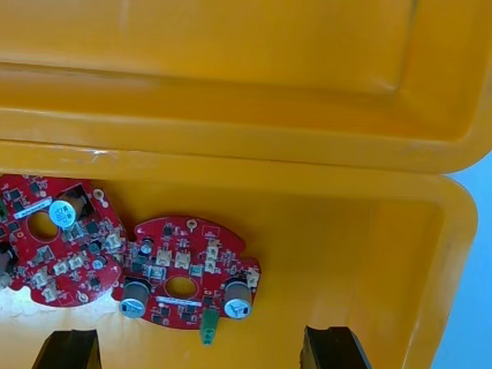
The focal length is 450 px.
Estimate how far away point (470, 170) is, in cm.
26.7
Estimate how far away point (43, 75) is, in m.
0.237
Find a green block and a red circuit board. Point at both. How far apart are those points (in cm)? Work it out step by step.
Green block: at (209, 323), depth ≈ 28.4 cm
Red circuit board: at (89, 260), depth ≈ 26.7 cm
Offset in the image plane ≈ 8.4 cm
Depth offset = 28.4 − 26.7 = 1.7 cm
Distance = √(offset in the image plane² + depth offset²) = √(8.4² + 1.7²) = 8.6 cm
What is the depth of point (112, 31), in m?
0.241
